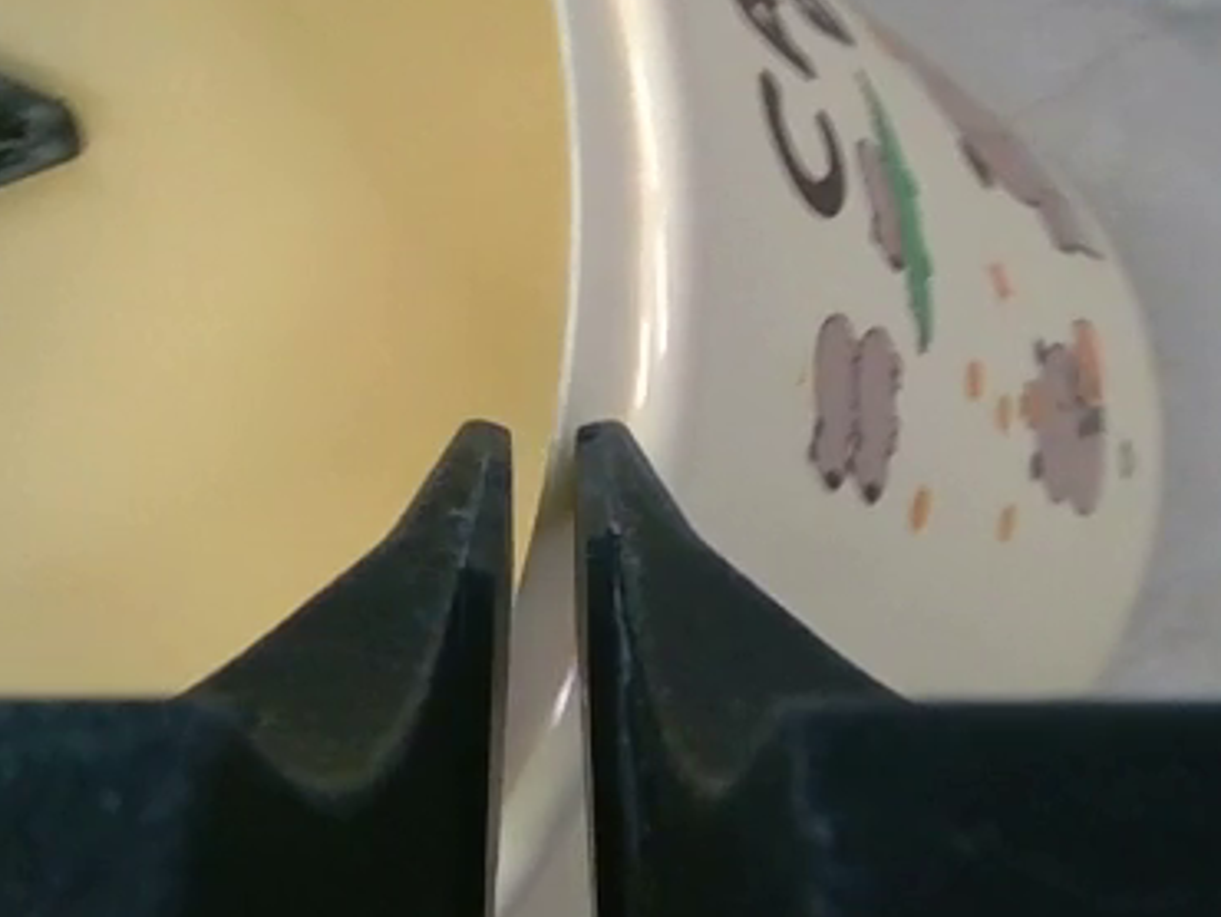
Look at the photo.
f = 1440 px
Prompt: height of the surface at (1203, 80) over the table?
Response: 0.0 centimetres

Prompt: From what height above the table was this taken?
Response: 45.8 centimetres

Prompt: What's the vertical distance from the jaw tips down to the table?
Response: 31.3 centimetres

